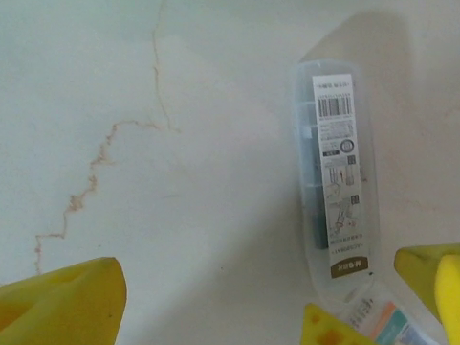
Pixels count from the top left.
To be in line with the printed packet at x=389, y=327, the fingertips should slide 7.2 cm to the right.
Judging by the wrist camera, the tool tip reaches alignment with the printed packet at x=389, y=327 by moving down.
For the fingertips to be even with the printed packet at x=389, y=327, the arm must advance 9.3 cm.
